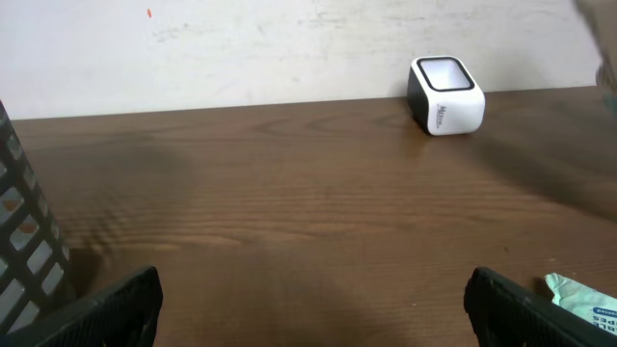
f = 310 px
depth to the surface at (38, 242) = 20.9 cm.
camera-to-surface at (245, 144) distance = 47.4 cm.
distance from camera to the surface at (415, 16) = 53.0 cm.
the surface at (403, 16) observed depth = 52.9 cm.
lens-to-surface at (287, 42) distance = 53.3 cm.
